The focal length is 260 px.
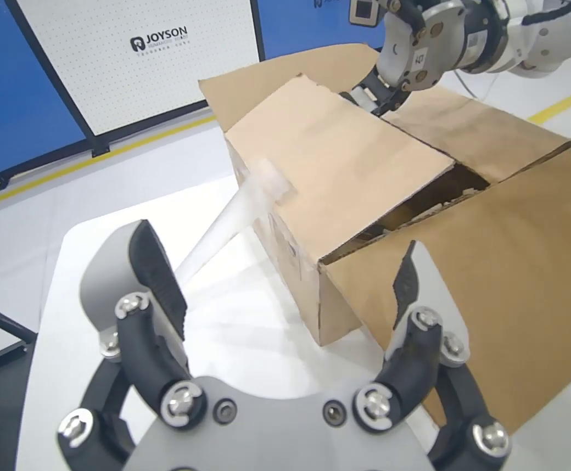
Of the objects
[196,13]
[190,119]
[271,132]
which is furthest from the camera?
[190,119]

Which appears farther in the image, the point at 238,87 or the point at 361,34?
the point at 361,34

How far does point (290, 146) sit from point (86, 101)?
2232 millimetres

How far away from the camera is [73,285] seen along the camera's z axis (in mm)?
388

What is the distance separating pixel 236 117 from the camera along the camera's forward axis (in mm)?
331

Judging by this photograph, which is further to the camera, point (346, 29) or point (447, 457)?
point (346, 29)

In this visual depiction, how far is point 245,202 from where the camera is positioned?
0.24 meters

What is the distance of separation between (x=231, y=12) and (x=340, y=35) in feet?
3.42

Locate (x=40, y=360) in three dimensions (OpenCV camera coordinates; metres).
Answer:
(-0.315, 0.162, 0.314)

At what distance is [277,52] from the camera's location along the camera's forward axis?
215.7 centimetres

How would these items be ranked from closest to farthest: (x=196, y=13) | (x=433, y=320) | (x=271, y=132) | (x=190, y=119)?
(x=433, y=320) < (x=271, y=132) < (x=196, y=13) < (x=190, y=119)

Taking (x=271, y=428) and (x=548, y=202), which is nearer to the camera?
(x=271, y=428)

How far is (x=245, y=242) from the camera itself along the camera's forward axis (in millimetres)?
413

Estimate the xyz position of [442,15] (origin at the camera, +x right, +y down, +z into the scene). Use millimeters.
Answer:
(116, -163, 181)

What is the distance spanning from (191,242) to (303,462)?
0.41 meters

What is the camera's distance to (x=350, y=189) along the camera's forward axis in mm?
201

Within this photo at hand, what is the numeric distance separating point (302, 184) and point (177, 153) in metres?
1.87

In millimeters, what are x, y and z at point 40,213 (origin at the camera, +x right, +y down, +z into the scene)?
(-1522, -133, 1520)

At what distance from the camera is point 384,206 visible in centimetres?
18.3

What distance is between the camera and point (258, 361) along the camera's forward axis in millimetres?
296

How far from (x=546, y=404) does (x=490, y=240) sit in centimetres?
21.0

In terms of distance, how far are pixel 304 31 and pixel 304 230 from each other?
2617mm

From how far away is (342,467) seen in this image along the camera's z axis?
5.2cm
